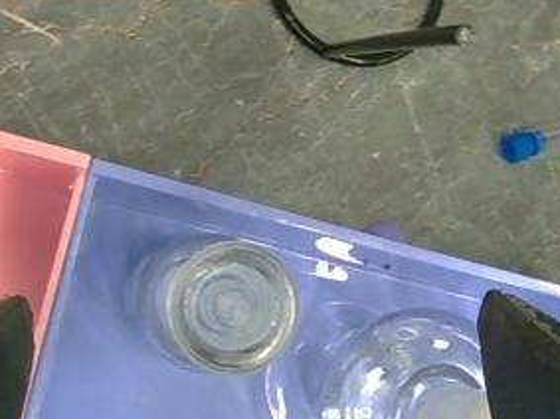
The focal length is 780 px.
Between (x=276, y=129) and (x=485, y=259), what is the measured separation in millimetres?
111

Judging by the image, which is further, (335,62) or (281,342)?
(335,62)

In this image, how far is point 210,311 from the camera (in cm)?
21.9

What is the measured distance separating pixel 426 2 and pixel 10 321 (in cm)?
26.4

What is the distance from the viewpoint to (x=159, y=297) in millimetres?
243

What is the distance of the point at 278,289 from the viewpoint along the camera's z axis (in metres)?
0.22

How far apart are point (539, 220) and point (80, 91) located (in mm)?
210

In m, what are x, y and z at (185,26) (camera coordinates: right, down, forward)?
(-0.039, -0.075, 0.317)

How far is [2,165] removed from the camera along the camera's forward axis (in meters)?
0.27

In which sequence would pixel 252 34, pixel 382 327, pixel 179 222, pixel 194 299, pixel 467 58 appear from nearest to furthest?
1. pixel 194 299
2. pixel 382 327
3. pixel 179 222
4. pixel 252 34
5. pixel 467 58

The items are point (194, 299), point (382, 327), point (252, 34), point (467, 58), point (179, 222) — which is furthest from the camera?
point (467, 58)

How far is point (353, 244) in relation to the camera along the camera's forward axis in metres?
0.25

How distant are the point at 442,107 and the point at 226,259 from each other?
0.16 metres

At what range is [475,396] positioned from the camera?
237mm

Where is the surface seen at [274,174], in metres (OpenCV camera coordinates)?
(-0.003, -0.014, 0.323)

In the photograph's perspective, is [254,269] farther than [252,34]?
No

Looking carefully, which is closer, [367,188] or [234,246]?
[234,246]

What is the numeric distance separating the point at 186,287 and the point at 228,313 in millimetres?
14

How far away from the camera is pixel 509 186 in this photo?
13.88 inches

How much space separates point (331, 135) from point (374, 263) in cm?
6.2

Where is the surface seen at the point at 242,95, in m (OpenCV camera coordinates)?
(-0.016, -0.047, 0.321)

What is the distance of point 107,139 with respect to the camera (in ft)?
1.00

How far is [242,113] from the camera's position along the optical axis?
0.32 meters
